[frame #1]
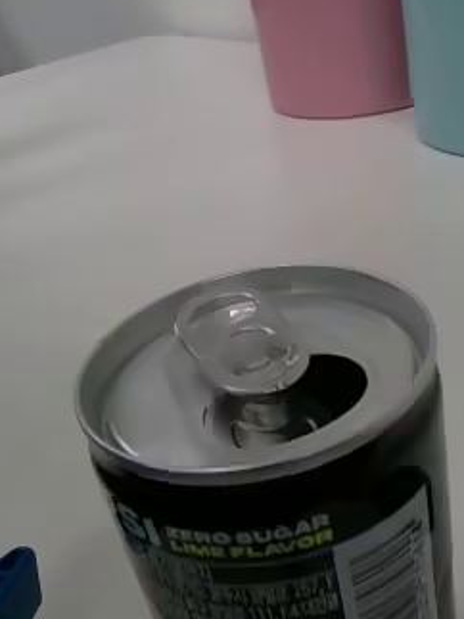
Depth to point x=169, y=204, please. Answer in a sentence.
It's roughly 474 mm from the lens.
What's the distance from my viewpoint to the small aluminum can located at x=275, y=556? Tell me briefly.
Close to 93 mm.
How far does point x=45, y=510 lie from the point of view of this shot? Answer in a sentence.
I'd estimate 247 mm.
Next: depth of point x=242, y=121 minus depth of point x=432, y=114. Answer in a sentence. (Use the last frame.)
That's about 144 mm.
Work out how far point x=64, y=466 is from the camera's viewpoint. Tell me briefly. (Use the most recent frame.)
266 mm, roughly.
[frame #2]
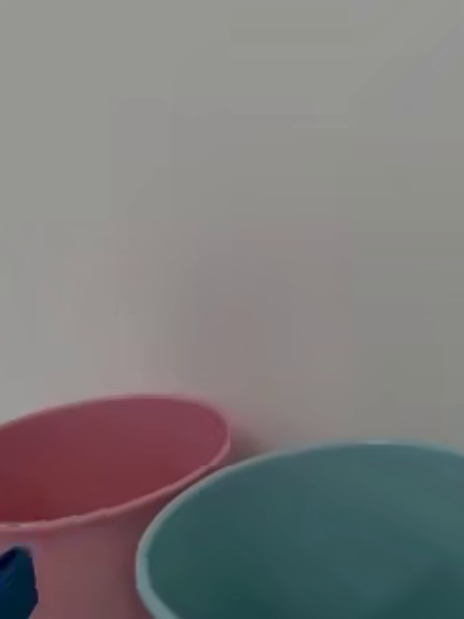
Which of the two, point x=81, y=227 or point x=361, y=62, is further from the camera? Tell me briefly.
Looks like point x=81, y=227.
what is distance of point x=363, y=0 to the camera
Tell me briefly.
Roughly 336 mm.
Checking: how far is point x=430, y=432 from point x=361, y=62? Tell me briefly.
approx 180 mm
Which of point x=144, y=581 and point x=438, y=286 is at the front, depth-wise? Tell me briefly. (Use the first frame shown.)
point x=144, y=581
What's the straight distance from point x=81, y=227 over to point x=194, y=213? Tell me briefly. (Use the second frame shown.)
103 mm
